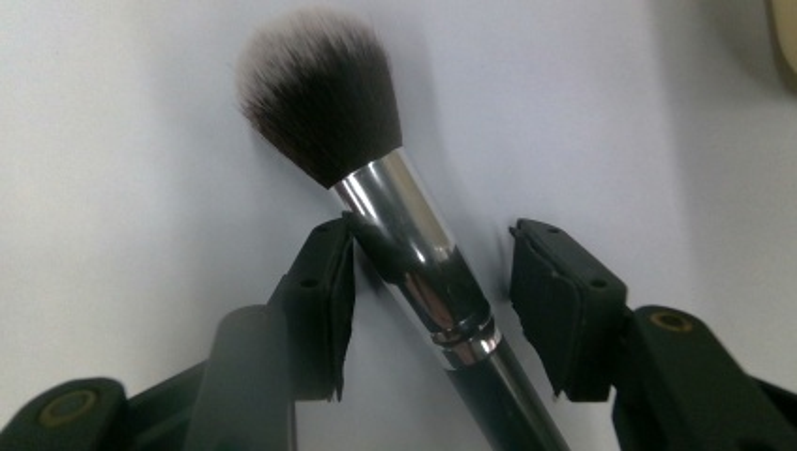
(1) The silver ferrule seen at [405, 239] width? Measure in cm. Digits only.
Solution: 1.8
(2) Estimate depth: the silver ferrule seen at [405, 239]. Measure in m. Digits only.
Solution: 0.091
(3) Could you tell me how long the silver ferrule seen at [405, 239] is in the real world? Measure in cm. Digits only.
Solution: 5.2
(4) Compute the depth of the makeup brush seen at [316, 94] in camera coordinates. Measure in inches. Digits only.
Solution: 3.4
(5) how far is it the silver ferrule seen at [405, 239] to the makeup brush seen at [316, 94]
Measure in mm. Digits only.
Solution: 36
